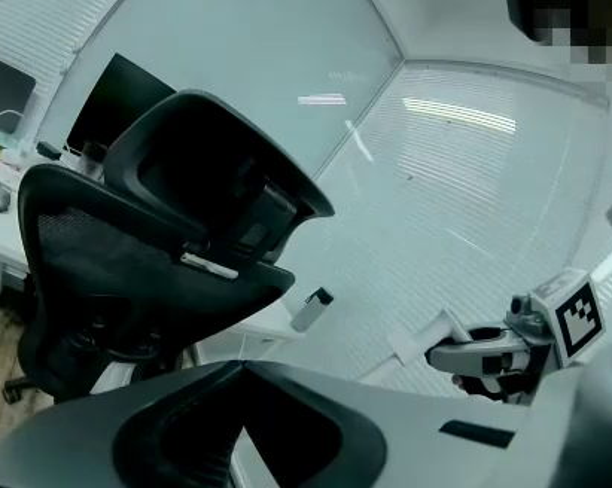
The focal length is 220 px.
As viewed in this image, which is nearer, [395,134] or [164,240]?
[164,240]

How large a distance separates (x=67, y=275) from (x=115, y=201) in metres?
0.205

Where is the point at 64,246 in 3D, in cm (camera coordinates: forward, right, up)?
(19.4, -32.3, 0.0)

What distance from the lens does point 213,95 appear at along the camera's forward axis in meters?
0.180

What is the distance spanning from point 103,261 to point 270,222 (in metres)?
0.258

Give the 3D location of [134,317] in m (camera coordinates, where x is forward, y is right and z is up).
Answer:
(0.394, -0.379, -0.171)

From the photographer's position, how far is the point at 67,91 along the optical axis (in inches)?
16.97

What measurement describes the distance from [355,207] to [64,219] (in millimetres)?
1065

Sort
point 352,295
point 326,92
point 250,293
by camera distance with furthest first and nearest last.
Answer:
point 326,92
point 352,295
point 250,293

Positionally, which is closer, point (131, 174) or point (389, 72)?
point (131, 174)

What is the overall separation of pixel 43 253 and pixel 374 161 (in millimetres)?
1263

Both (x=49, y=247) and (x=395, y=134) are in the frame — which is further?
(x=395, y=134)

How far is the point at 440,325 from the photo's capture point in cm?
22.9

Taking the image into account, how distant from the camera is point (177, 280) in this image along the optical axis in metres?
0.341

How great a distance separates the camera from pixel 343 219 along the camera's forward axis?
3.626 ft

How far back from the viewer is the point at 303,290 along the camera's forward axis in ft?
3.508

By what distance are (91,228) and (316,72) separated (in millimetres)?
1204

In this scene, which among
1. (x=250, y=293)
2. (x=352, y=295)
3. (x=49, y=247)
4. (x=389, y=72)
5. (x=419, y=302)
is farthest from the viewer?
(x=389, y=72)

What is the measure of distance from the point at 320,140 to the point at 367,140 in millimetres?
254

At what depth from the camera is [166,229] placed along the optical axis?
0.232 m

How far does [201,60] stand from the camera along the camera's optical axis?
0.684 metres

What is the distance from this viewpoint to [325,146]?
123.9 centimetres

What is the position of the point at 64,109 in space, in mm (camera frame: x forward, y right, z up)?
(452, -852, 537)
